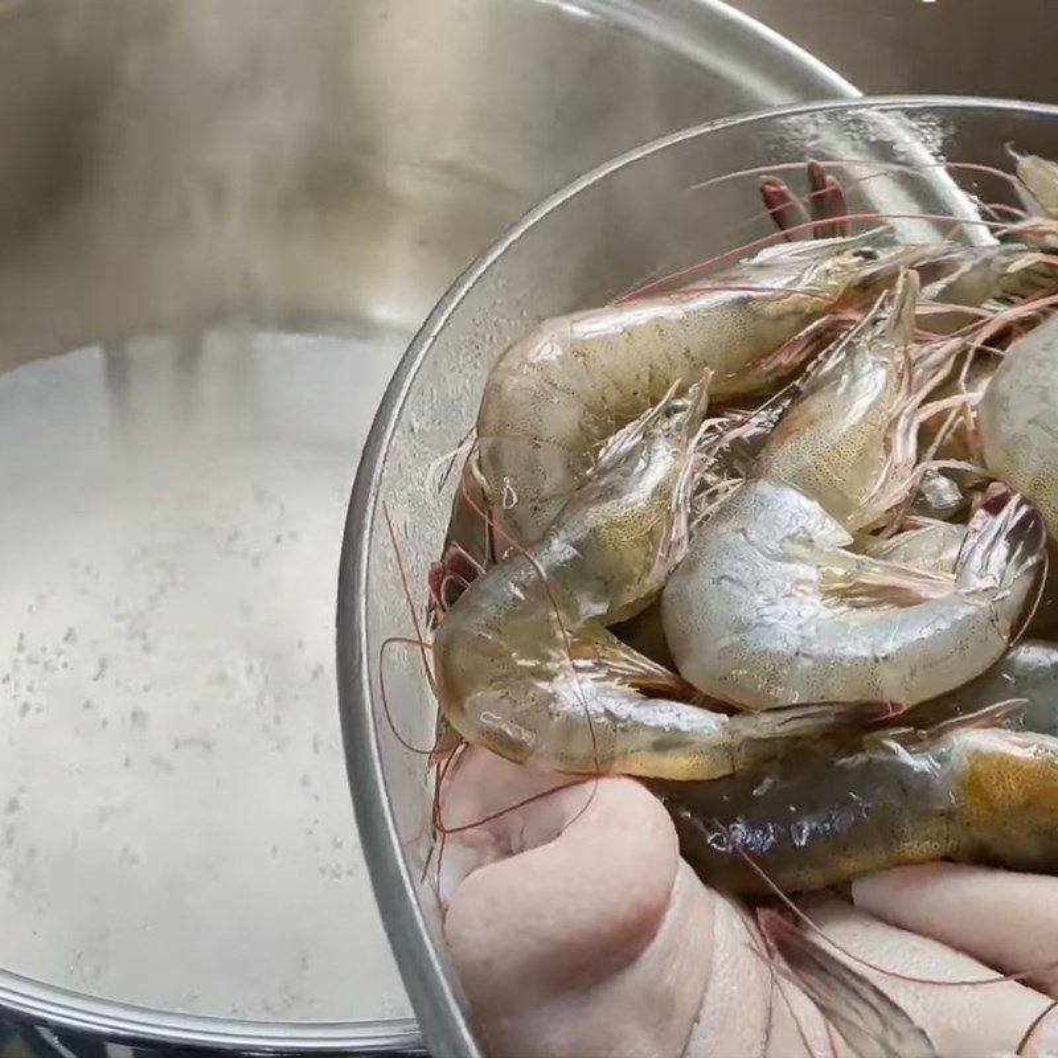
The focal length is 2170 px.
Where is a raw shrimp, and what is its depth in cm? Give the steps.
Location: (656, 356)
Edges: (478, 459), (942, 249)
Apparent span = √((942 − 478)² + (459 − 249)²) = 509 px
Actual span ≈ 9.0 cm
Depth = focal length × actual span / apparent span = 2170 × 9.0 / 509 = 38.4 cm
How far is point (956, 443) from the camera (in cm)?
38.1
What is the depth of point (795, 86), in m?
0.463
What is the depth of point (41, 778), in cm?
47.0
